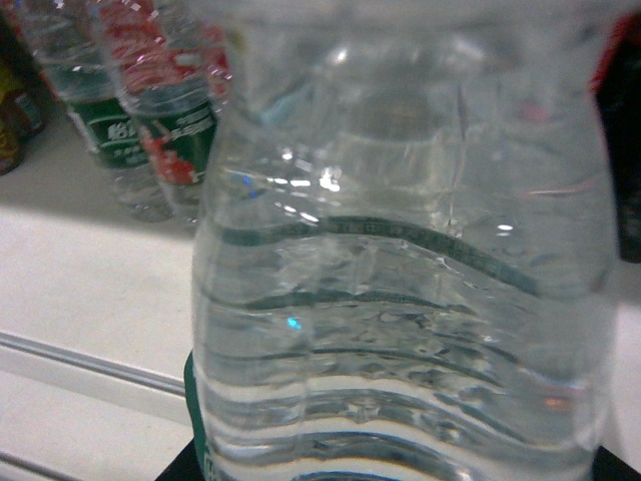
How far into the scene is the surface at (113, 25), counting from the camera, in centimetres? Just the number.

21.3

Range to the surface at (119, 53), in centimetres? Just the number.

22.2

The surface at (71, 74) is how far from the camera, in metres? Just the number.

0.257

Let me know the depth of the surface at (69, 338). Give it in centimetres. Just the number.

27.6

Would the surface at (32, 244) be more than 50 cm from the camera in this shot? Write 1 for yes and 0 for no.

0

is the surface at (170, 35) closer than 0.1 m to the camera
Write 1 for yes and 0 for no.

0

